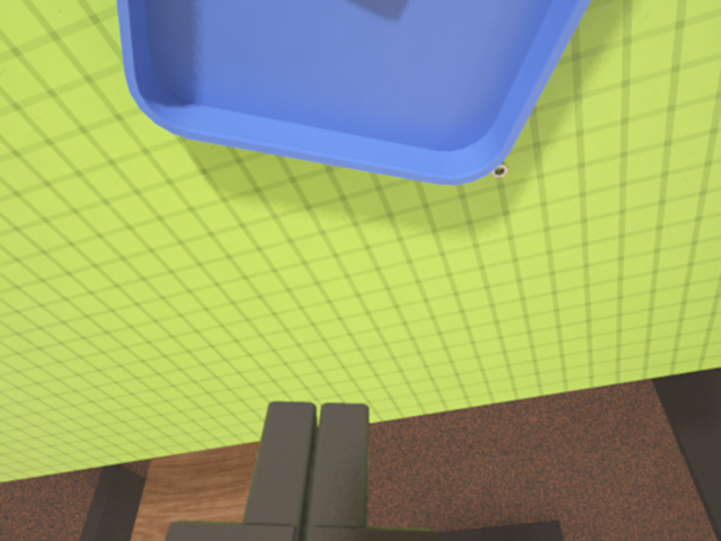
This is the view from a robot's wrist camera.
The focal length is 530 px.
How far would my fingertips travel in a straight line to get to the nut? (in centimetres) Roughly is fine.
roughly 27 centimetres
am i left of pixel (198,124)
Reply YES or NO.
NO
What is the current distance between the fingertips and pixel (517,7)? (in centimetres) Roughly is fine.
roughly 24 centimetres
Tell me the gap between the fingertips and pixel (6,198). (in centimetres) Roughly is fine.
roughly 36 centimetres
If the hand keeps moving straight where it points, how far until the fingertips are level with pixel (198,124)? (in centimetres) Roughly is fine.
roughly 21 centimetres
